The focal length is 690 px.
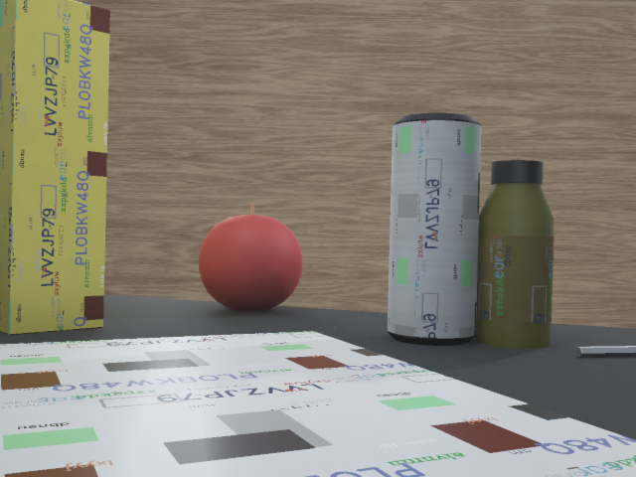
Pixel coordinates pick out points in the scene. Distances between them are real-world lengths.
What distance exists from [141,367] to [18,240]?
138 mm

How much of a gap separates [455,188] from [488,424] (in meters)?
0.19

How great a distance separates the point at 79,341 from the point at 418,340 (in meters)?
0.19

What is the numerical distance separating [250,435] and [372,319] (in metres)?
0.30

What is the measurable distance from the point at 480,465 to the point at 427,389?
0.308 feet

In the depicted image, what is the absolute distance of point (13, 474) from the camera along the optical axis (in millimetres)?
177

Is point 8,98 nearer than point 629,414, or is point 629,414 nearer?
point 629,414

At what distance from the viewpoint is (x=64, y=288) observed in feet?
1.38

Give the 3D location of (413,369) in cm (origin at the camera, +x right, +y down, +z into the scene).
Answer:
(4.5, 6.2, 32.8)

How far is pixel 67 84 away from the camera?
1.374 feet

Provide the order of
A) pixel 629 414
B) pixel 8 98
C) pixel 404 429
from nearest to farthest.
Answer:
1. pixel 404 429
2. pixel 629 414
3. pixel 8 98

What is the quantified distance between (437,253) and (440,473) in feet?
0.72

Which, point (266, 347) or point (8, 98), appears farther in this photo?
point (8, 98)

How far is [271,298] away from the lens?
1.733 ft

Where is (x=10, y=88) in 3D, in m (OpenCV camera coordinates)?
(-0.178, -0.087, 0.403)

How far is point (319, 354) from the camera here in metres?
0.36

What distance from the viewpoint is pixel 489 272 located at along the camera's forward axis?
0.41m

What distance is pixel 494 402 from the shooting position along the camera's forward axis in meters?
0.27

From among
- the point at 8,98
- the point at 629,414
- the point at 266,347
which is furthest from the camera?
the point at 8,98

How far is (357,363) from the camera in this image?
0.34 m

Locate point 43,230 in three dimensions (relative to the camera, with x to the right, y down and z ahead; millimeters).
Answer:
(-163, -5, 411)

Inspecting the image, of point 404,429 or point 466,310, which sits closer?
point 404,429

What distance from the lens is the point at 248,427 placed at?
224mm
